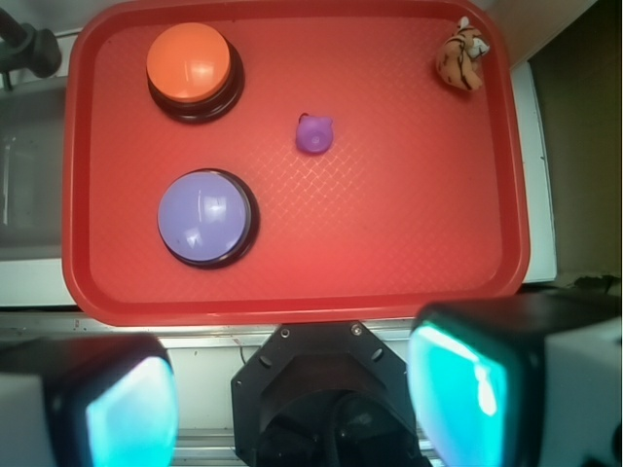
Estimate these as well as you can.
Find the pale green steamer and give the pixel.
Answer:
I can't spot any pale green steamer.
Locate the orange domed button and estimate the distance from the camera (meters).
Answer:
column 189, row 62, 0.26 metres
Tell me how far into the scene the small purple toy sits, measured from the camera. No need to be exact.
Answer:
Measured from the camera, the small purple toy is 0.26 metres away.
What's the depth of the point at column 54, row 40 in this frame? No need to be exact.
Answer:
In this image, the depth of the point at column 54, row 40 is roughly 0.29 metres.
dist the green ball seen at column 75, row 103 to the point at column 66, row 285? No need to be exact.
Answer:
There isn't a green ball in this view.
